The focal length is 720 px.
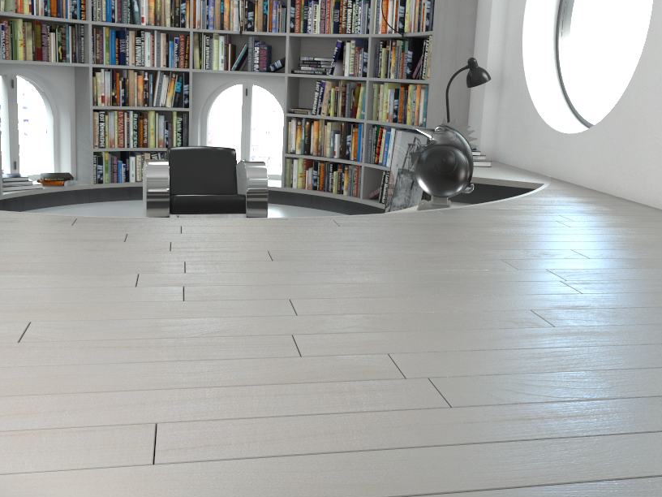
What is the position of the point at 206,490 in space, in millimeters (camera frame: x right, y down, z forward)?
(-176, 341, 1038)

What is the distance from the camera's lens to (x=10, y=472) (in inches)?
41.8

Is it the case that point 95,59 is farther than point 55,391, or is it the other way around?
point 95,59

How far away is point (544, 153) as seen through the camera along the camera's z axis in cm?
478

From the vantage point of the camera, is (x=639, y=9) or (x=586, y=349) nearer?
(x=586, y=349)

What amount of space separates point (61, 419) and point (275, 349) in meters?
0.48

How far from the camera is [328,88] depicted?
6715 mm

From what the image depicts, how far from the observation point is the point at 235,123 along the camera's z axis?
30.7 metres

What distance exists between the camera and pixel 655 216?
3.42m

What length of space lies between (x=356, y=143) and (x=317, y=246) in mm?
4231

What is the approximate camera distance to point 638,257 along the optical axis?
2.56 metres

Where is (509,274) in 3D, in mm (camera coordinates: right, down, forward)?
(560, 82, 2254)

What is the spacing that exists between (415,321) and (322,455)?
69 centimetres

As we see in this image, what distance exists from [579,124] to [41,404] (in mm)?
4260

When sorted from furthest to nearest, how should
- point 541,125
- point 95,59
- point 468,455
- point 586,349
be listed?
point 95,59 → point 541,125 → point 586,349 → point 468,455

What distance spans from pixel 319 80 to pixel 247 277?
16.4ft

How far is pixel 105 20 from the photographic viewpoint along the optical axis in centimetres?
648

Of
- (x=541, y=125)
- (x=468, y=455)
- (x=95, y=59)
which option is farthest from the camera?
(x=95, y=59)

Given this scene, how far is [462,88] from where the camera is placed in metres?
5.64

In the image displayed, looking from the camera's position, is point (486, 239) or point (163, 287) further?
point (486, 239)

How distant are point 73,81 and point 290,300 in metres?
5.63

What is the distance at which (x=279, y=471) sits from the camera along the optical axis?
1096 mm

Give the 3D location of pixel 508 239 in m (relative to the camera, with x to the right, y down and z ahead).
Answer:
(0.68, -0.03, 2.75)
